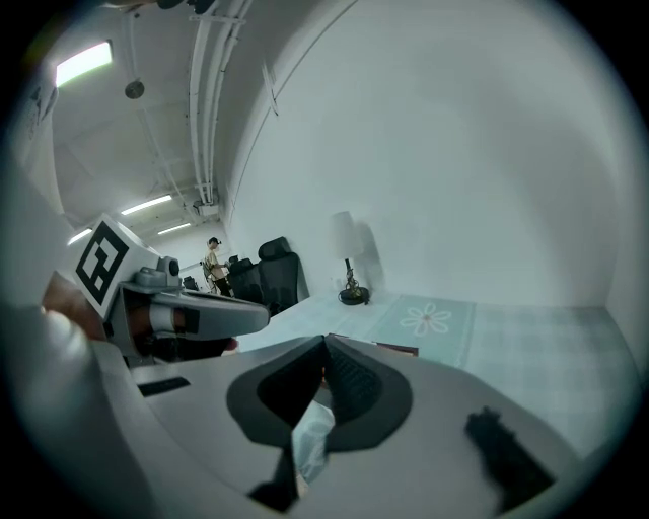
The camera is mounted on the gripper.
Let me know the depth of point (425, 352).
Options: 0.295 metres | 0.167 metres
0.295 metres
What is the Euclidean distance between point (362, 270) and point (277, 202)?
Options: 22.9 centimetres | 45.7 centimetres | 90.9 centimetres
90.9 centimetres
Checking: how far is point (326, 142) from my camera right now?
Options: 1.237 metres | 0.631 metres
0.631 metres
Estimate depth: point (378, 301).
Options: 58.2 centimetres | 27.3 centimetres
58.2 centimetres
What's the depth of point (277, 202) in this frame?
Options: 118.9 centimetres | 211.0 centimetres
118.9 centimetres
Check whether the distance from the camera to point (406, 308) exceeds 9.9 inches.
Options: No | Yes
Yes
